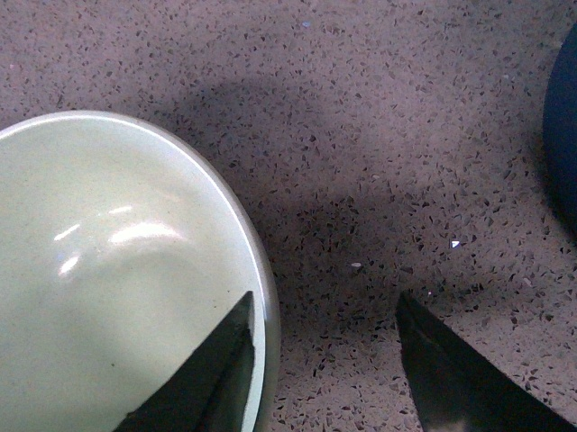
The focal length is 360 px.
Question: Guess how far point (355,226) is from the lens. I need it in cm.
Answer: 13.6 centimetres.

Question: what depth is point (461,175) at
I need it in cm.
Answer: 13.1 centimetres.

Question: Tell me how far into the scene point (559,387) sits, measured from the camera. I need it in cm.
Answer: 11.5 centimetres.

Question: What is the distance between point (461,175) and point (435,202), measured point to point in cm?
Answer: 1.3 centimetres.

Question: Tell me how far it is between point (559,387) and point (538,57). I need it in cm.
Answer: 11.6 centimetres.

